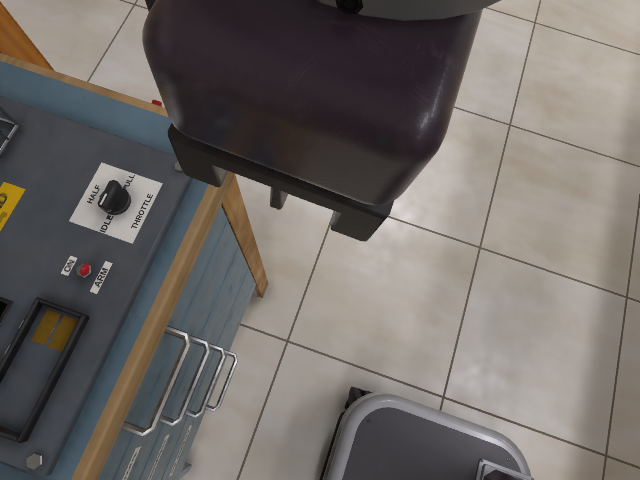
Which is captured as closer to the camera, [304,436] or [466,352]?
[304,436]

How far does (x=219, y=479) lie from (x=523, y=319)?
99.6cm

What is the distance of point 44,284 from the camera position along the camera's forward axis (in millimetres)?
454

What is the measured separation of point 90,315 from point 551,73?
1.77 m

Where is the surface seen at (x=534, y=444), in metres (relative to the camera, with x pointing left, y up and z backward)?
(-0.608, -0.579, -1.269)

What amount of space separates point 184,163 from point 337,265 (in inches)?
51.35

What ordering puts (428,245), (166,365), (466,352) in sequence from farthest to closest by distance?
(428,245) > (466,352) > (166,365)

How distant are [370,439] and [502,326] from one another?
0.59m

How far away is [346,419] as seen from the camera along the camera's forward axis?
41.54 inches

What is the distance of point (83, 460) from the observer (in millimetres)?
423

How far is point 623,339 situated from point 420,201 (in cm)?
74.5

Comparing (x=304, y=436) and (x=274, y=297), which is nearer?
(x=304, y=436)

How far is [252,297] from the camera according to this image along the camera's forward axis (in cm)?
135.7

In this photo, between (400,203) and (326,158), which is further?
(400,203)

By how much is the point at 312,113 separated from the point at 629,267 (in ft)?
5.59

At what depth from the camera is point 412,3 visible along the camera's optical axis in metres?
0.06

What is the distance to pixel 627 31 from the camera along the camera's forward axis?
5.684ft

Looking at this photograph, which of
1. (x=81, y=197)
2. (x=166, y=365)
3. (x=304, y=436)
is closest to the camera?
(x=81, y=197)

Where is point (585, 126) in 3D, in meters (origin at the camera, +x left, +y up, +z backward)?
(-0.945, 0.404, -1.594)

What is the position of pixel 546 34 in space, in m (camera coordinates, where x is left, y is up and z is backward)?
(-0.865, 0.784, -1.710)

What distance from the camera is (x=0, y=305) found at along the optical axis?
1.456ft

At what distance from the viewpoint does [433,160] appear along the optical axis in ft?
5.00

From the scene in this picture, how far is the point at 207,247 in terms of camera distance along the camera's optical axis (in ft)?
2.06
